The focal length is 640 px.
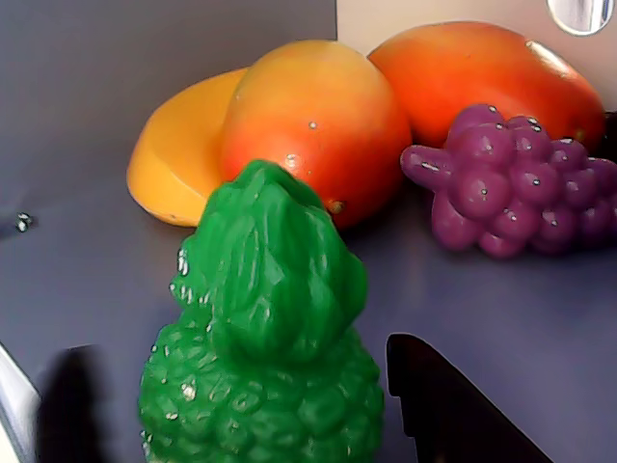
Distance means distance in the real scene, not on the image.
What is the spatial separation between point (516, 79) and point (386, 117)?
5.2 centimetres

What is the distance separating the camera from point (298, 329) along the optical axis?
3.32 inches

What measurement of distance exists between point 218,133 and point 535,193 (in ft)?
0.383

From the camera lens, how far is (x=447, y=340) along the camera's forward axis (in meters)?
0.171

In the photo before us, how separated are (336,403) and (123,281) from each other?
130mm

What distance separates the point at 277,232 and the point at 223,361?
0.081 feet

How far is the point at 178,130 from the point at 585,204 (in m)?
0.143

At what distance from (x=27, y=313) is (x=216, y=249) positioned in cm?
13.5

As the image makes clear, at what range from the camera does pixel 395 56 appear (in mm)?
260

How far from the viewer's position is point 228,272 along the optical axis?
8.3 cm

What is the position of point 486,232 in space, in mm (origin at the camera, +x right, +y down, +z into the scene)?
(49, 1, 196)

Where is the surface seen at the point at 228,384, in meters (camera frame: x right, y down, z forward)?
(-0.015, 0.023, 0.091)

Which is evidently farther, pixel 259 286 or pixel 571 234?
pixel 571 234

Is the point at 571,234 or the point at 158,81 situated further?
the point at 158,81

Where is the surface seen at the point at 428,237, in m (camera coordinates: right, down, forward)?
(0.034, 0.003, 0.223)

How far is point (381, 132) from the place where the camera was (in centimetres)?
21.0

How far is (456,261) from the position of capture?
207 mm

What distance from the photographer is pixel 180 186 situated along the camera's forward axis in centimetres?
21.1

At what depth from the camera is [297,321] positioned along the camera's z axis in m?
0.084

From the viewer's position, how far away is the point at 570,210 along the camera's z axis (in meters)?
0.189

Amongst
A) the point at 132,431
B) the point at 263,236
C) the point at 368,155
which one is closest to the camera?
the point at 263,236

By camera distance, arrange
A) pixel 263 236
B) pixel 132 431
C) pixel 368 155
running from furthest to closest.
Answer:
pixel 368 155 → pixel 132 431 → pixel 263 236
